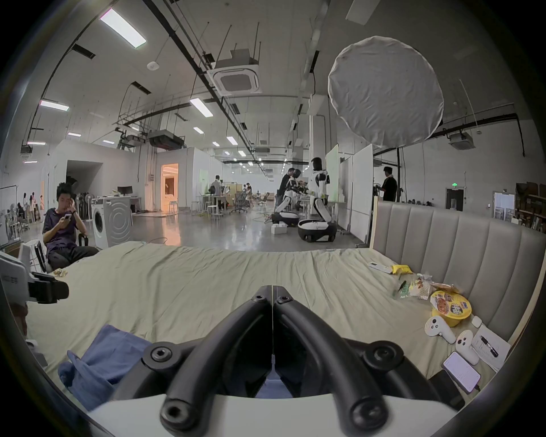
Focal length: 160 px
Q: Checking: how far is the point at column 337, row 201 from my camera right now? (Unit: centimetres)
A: 355
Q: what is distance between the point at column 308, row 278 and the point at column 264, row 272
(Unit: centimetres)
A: 21
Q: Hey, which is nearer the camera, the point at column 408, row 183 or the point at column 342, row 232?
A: point at column 342, row 232
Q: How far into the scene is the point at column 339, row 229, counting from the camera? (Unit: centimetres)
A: 369
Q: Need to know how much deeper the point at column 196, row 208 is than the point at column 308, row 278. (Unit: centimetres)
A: 587
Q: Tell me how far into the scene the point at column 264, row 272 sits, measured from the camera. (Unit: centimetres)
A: 73
